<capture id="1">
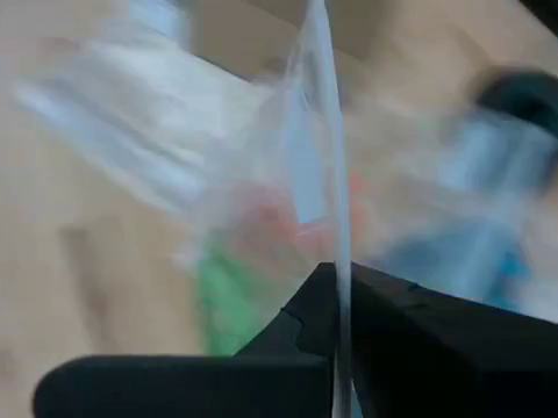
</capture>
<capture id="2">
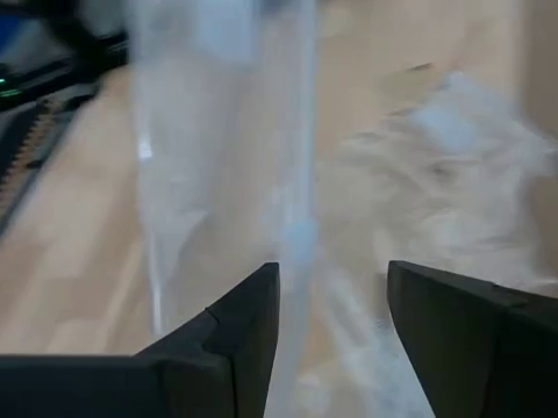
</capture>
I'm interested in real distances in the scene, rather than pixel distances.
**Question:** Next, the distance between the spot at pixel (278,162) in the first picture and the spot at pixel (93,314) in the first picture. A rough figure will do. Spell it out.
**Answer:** one hundred forty-one millimetres

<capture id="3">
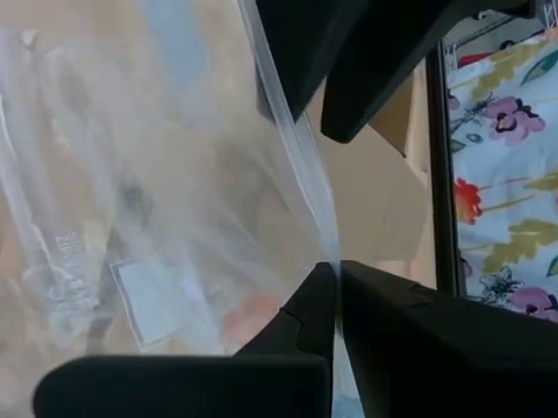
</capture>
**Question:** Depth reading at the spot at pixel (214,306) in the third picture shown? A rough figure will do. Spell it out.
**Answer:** two hundred fifty millimetres

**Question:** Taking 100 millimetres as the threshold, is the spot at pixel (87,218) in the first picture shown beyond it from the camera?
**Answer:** yes

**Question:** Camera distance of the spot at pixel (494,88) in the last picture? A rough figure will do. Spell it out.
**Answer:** one thousand two hundred fifty-seven millimetres

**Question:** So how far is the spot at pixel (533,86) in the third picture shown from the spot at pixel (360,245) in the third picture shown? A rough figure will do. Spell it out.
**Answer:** one thousand two hundred fourteen millimetres

